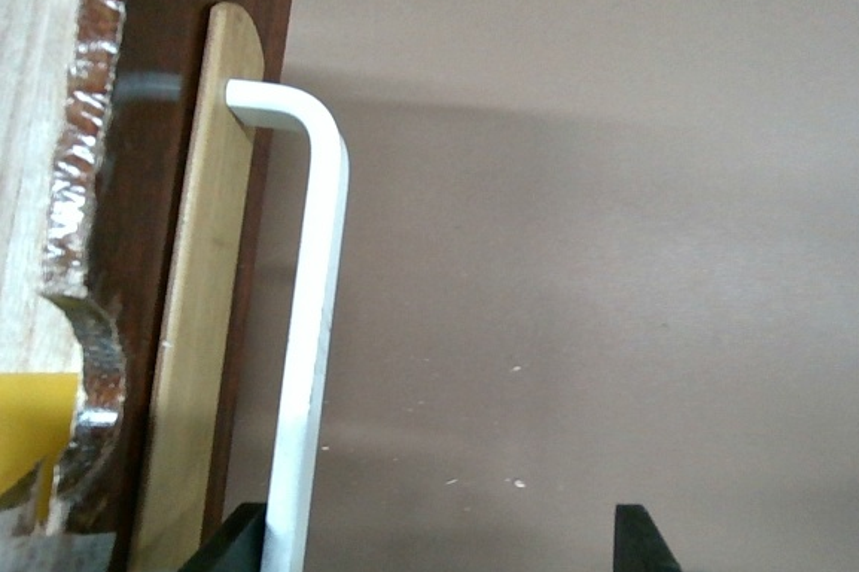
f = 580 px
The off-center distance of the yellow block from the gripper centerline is 4 in to the left.
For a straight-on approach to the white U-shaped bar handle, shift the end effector 2 in to the left and 5 in up.
